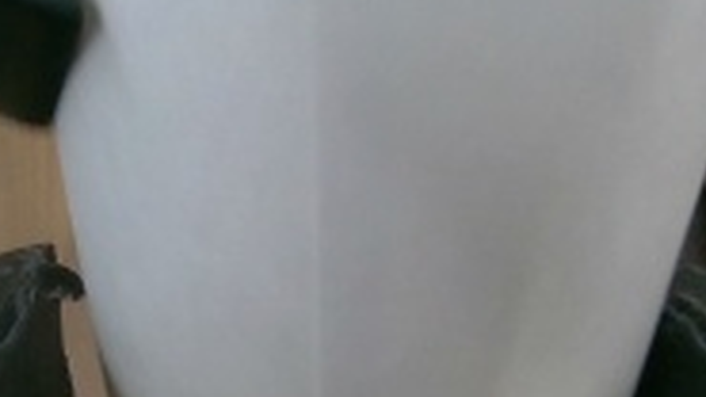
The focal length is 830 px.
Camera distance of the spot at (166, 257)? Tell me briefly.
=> It's roughly 64 millimeters from the lens.
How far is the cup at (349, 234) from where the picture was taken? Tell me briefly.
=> It's about 60 millimeters away.
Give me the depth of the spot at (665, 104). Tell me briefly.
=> Approximately 62 millimeters.
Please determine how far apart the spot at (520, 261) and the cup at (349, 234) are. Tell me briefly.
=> My estimate is 13 millimeters.
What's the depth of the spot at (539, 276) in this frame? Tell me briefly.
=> 65 millimeters or so.
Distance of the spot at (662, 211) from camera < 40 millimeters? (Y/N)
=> N
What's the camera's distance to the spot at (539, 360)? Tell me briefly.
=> Depth: 69 millimeters.
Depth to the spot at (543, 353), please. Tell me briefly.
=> Somewhere near 69 millimeters.
